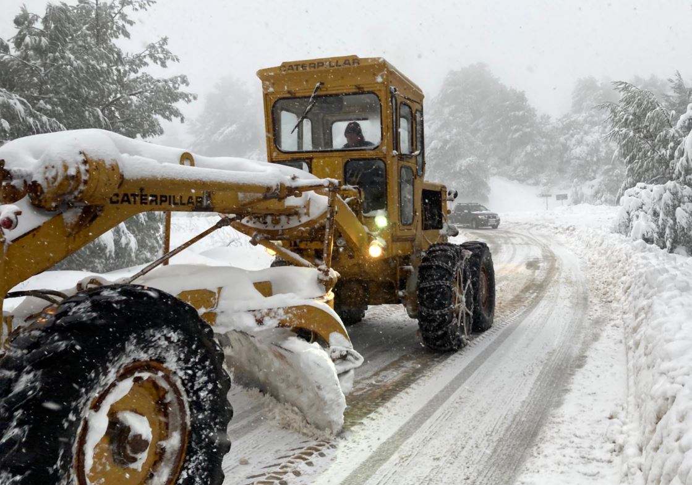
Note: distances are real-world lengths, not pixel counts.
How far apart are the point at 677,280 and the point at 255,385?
14.7 feet

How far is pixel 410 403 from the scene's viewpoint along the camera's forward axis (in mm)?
4484

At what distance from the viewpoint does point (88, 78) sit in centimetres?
1020

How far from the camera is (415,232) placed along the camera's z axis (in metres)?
6.43

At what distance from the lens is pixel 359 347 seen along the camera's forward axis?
20.6ft

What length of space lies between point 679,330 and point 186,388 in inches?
140

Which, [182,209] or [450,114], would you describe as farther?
[450,114]

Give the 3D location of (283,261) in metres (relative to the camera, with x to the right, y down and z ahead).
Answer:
(-0.67, 0.20, 5.92)

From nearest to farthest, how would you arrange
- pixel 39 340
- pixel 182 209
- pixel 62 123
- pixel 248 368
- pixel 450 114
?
pixel 39 340 → pixel 182 209 → pixel 248 368 → pixel 62 123 → pixel 450 114

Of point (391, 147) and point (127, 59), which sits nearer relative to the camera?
point (391, 147)

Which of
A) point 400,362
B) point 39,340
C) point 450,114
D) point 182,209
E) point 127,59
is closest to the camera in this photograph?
point 39,340

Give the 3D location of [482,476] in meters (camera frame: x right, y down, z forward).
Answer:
(0.81, 1.39, 3.29)

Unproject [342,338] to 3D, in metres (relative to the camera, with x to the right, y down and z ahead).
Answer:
(-0.03, 0.65, 3.74)

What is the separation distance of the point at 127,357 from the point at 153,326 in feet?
0.52

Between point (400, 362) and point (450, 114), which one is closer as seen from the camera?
point (400, 362)

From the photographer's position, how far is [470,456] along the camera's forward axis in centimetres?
354

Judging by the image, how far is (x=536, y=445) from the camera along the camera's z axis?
366cm

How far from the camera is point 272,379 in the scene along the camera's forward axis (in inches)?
162

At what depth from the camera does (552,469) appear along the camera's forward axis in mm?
3324

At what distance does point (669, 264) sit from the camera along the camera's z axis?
27.2 feet

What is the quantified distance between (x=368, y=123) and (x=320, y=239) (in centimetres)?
156

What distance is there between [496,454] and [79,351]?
2668 mm

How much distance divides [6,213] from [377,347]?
464cm
